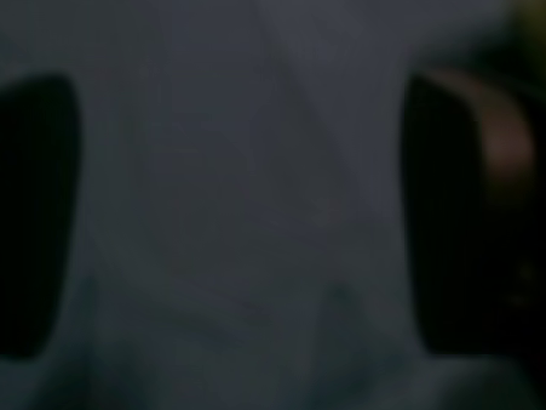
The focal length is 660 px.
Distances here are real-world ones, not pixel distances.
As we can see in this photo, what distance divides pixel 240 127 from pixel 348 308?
0.178 ft

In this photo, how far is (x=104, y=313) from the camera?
0.533 feet

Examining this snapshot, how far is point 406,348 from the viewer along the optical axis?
175 mm

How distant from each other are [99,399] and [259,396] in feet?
0.13

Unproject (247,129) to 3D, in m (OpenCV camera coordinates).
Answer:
(-0.006, -0.019, 0.164)

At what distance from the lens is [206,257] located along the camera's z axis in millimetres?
165

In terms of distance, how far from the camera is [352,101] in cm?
16.8

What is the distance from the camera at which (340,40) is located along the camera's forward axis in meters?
0.17

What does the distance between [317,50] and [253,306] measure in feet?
0.22

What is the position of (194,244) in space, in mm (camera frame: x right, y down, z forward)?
(-20, 10, 164)

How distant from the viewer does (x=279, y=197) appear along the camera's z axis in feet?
0.55

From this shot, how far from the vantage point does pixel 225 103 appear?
0.533 feet

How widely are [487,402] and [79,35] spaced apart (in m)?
0.14

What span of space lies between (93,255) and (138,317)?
0.02 m

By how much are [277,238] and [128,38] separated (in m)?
0.06

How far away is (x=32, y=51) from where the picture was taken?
6.05 inches

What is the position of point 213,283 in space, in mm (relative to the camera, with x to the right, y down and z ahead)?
(-15, 19, 166)

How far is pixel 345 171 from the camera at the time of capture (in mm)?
169
